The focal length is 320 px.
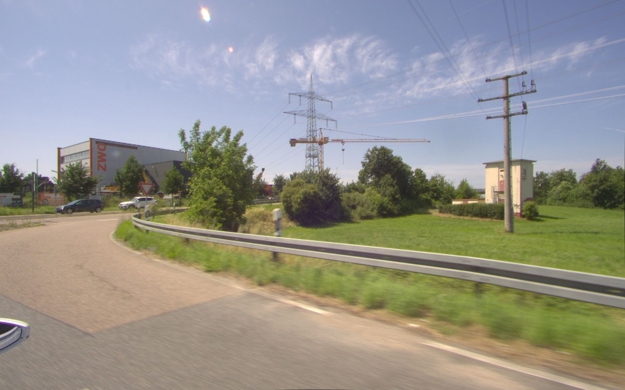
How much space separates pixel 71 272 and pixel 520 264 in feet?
57.9

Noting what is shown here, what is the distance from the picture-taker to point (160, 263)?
8.15 meters

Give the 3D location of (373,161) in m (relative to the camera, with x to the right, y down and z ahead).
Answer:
(13.25, -8.19, 69.32)

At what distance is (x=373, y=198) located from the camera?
63019 mm

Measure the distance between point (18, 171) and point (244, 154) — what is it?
36.6 m

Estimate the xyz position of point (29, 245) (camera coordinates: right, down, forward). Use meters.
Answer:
(-9.81, 1.49, 11.06)

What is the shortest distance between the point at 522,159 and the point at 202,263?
215ft

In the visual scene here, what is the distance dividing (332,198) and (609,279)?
39087mm

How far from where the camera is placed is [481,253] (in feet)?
62.3

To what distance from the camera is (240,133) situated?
2593cm

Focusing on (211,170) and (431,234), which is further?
(431,234)

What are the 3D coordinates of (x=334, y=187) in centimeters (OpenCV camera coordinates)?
(342, -207, 5131)

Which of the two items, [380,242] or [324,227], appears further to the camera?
[324,227]

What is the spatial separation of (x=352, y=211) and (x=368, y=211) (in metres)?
3.26

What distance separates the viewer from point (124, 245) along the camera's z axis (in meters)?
11.3

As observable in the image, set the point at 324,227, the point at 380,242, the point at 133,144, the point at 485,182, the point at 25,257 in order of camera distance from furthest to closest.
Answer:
the point at 133,144
the point at 485,182
the point at 324,227
the point at 380,242
the point at 25,257

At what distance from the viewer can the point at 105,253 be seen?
31.3 ft

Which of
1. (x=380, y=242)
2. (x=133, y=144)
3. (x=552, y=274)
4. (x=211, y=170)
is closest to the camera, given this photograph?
(x=552, y=274)

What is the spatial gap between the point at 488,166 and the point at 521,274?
56.8 m

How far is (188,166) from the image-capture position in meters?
26.2

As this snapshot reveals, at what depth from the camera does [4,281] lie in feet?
20.3

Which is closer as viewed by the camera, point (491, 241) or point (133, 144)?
point (491, 241)

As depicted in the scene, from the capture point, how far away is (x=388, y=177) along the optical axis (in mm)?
68521
